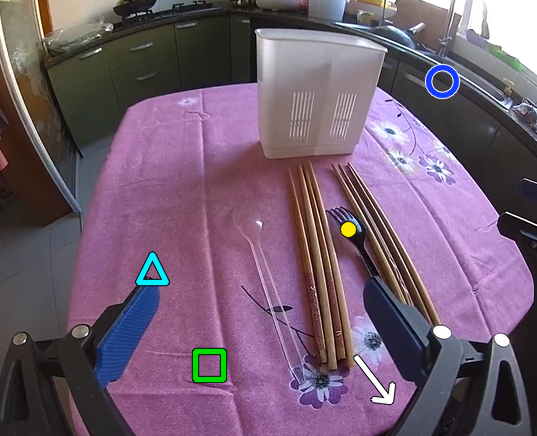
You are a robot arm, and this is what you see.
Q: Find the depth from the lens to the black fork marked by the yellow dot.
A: Roughly 25 centimetres.
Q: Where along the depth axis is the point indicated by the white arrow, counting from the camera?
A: Roughly 15 centimetres.
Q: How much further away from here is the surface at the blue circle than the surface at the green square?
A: Roughly 38 centimetres.
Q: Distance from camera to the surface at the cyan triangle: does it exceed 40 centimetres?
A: No.
